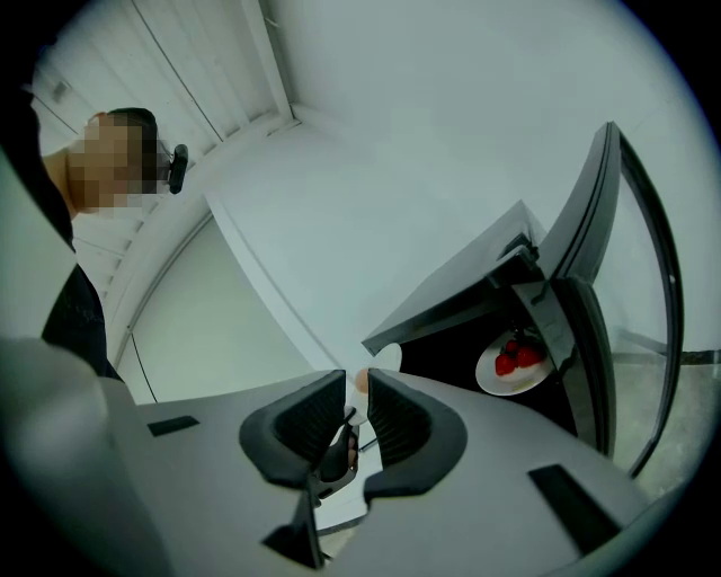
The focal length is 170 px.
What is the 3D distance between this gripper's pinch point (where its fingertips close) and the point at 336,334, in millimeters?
730

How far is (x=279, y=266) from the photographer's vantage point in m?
0.878

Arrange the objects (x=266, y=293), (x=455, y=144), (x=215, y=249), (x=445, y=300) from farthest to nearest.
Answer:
1. (x=215, y=249)
2. (x=266, y=293)
3. (x=455, y=144)
4. (x=445, y=300)

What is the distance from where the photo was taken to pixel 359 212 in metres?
0.919

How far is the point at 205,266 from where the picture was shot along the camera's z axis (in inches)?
41.63

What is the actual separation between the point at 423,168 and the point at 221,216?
4.429 ft

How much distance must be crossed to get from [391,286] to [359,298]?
0.544 ft

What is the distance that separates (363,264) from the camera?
86.3cm

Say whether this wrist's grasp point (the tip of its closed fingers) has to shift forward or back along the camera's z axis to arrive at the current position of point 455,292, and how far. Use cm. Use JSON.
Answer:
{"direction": "forward", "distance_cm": 7.1}

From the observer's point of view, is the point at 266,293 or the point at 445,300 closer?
the point at 445,300

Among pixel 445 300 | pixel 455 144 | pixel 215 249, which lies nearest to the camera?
pixel 445 300

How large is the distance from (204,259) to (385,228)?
4.634ft

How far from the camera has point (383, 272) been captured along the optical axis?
2.792ft

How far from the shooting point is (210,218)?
3.780ft

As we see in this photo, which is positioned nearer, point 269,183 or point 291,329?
point 291,329

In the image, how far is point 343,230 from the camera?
902 mm

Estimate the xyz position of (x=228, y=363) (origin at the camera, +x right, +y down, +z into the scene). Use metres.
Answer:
(-0.902, 0.504, 0.912)

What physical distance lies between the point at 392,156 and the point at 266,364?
4.798ft

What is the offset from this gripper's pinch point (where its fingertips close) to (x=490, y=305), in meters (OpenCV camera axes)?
(0.134, -0.035, 0.039)

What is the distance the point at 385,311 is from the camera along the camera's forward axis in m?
0.816

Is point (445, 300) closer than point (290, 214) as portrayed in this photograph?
Yes

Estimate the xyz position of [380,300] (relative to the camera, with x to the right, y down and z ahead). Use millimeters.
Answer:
(85, 59, 828)

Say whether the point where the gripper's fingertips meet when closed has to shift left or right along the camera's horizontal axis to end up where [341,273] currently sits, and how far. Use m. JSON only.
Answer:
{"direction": "left", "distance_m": 0.099}

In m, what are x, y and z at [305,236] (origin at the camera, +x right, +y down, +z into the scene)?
(-0.319, -0.293, 0.905)

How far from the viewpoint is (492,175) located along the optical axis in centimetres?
51.7

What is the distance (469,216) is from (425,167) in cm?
34.7

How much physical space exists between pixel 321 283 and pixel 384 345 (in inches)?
23.31
